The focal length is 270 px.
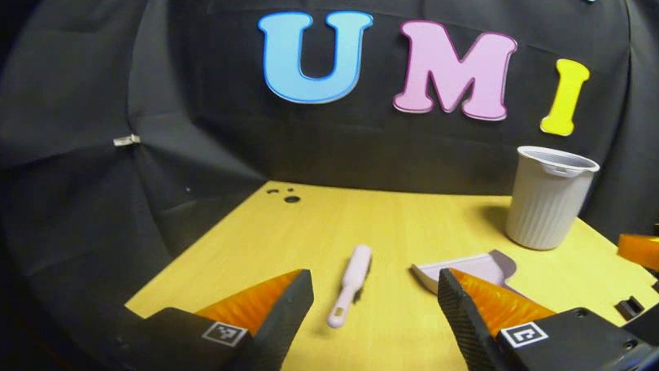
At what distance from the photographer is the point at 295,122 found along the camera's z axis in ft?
2.747

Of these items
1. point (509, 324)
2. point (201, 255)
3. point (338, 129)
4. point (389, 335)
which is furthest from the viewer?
point (338, 129)

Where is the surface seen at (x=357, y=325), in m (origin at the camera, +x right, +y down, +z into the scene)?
(0.037, 0.284, 0.399)

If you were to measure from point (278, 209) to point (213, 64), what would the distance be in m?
0.615

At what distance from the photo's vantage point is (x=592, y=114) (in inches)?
22.66

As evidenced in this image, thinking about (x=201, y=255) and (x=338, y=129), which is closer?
(x=201, y=255)

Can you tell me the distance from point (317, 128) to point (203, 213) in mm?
581

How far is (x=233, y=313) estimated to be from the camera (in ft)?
0.367

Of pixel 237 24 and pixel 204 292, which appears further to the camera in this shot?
pixel 237 24

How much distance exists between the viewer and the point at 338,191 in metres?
0.993

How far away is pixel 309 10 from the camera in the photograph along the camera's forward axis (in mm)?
612

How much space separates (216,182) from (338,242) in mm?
596

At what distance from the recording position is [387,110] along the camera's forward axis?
76.1 centimetres

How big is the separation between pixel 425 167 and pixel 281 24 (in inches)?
28.41

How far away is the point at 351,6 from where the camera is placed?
589 millimetres

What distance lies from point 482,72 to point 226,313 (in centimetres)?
85.6

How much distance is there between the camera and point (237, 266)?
550 millimetres

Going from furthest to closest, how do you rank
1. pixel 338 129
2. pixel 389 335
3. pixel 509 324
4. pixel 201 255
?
pixel 338 129 > pixel 201 255 > pixel 389 335 > pixel 509 324

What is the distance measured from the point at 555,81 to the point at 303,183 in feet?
3.417

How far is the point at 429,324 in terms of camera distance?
0.381 meters

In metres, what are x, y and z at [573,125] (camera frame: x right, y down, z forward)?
(0.907, -0.227, 0.626)

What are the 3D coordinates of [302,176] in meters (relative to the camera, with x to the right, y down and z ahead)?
(-0.104, -0.038, 0.979)

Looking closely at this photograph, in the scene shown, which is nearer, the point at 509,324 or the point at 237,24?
the point at 509,324
